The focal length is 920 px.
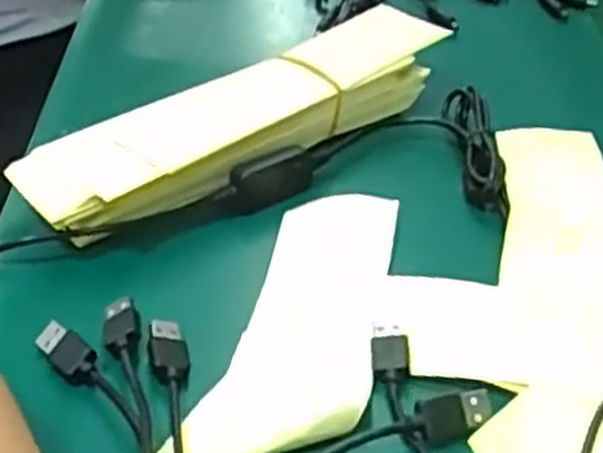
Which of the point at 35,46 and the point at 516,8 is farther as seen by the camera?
the point at 35,46

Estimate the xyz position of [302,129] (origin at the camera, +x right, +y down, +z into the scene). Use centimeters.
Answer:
(0.1, -4.9, 45.8)

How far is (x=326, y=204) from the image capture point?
0.432 meters

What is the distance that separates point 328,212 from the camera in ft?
1.408

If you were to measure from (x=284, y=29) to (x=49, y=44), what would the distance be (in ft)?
0.906

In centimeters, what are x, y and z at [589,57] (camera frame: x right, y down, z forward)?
(19.7, -11.5, 63.3)

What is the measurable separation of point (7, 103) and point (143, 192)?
43.9 cm

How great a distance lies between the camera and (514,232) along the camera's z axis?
0.411 m

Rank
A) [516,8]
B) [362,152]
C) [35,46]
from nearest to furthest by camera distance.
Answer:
1. [362,152]
2. [516,8]
3. [35,46]

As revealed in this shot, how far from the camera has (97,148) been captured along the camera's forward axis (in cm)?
41.9

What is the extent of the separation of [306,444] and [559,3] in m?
0.413

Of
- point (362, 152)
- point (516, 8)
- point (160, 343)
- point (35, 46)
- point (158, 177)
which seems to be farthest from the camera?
point (35, 46)

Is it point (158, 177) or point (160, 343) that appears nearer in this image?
point (160, 343)

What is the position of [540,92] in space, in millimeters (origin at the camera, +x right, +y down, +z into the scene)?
(169, -95, 655)

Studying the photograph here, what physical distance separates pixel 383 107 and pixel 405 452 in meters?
0.222

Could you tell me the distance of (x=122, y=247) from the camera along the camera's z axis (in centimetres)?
41.7

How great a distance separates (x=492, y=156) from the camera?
0.446 meters

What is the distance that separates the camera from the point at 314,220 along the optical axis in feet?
1.397

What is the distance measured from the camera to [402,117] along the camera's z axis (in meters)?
0.500

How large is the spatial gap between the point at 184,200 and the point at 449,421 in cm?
17.1

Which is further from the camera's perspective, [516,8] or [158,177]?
[516,8]

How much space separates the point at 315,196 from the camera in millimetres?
446

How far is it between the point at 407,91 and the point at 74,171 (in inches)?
7.53
